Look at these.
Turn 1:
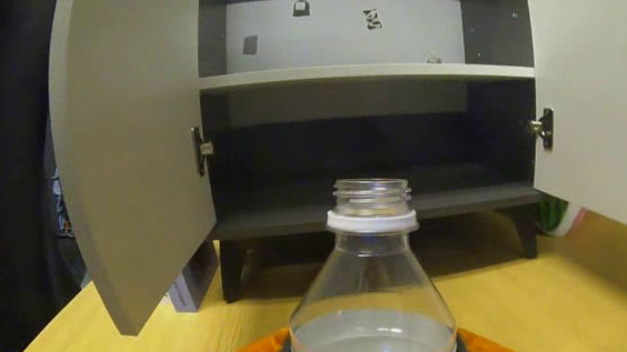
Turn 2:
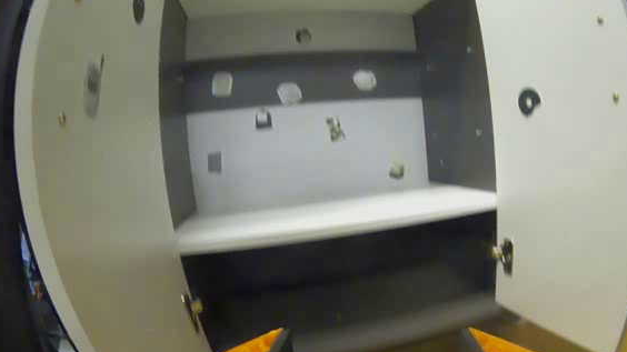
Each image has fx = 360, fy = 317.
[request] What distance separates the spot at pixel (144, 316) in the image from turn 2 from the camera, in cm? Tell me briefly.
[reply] Close to 26.4 cm.
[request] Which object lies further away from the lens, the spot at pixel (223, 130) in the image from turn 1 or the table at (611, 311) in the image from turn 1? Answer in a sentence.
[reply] That would be the spot at pixel (223, 130) in the image from turn 1.
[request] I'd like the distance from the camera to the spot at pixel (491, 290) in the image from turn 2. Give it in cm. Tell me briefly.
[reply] 49.6 cm, roughly.
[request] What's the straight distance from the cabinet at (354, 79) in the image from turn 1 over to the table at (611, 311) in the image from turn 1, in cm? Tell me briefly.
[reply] Best guess: 47.6 cm.
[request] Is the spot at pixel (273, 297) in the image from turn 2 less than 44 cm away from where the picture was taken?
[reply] No.
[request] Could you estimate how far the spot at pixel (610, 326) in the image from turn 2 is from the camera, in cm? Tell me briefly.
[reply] Maybe 25.9 cm.
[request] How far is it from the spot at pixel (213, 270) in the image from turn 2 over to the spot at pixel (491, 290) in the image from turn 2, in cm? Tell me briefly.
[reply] Approximately 49.3 cm.
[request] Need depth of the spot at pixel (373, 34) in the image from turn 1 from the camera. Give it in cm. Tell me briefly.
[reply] Roughly 64.4 cm from the viewpoint.
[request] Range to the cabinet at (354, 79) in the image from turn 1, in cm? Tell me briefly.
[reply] Roughly 42.5 cm from the viewpoint.
